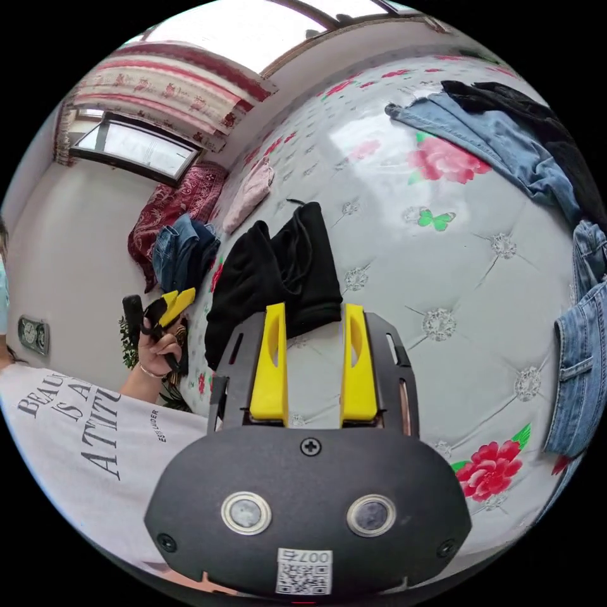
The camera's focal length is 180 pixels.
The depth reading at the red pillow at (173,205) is 1.116 m.
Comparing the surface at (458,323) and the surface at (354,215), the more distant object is the surface at (354,215).
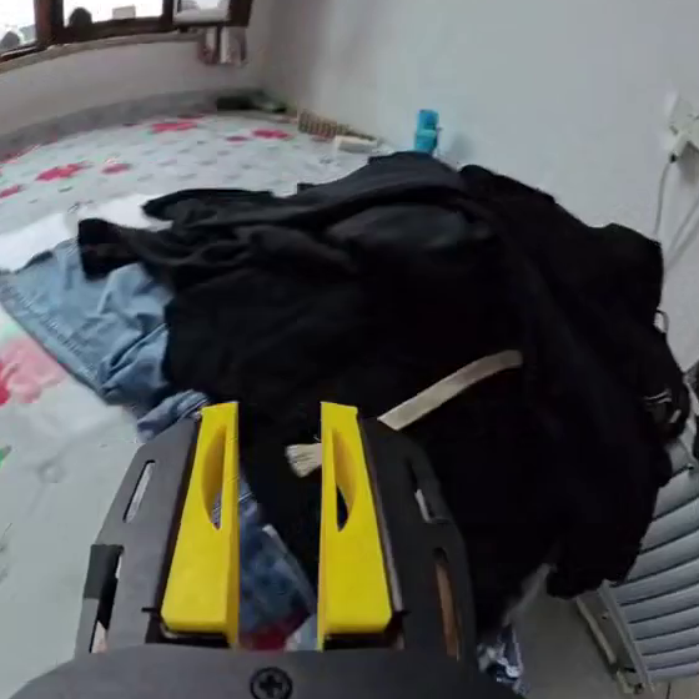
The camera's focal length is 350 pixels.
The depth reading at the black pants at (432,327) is 0.311 m.
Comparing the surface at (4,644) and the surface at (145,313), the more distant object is the surface at (145,313).
